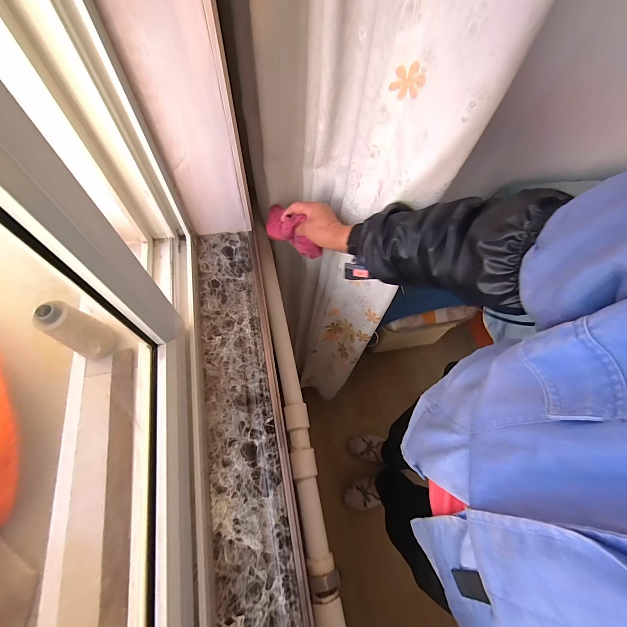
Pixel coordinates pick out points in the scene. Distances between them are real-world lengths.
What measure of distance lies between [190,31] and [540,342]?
433 mm

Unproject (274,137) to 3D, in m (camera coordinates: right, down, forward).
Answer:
(-0.072, -0.321, 0.559)

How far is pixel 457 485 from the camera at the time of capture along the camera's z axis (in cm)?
32.3

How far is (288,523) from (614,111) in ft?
4.361

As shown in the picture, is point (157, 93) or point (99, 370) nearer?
point (157, 93)

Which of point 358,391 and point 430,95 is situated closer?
point 430,95

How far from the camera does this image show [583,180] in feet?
3.348

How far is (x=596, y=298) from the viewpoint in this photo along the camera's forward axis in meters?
0.202

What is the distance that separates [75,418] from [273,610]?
354 millimetres

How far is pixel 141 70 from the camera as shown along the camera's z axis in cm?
33.1

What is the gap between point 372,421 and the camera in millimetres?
1237

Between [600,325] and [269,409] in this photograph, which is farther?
[269,409]

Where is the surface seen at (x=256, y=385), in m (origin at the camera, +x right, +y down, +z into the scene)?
(-0.083, 0.105, 0.444)

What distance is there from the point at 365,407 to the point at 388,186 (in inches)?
38.41

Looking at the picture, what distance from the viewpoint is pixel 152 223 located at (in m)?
0.517

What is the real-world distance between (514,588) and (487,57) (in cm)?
45.2

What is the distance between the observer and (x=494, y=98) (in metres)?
0.324

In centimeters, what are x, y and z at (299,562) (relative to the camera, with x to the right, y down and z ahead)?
(-1.7, 29.7, 36.5)

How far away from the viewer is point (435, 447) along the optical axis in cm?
36.2

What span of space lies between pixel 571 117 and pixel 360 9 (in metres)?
0.894

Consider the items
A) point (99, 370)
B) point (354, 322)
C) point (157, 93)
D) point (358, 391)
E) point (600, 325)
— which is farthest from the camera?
point (358, 391)

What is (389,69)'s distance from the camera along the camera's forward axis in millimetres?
384

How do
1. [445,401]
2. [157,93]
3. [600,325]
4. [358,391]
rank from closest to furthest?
[600,325] < [157,93] < [445,401] < [358,391]
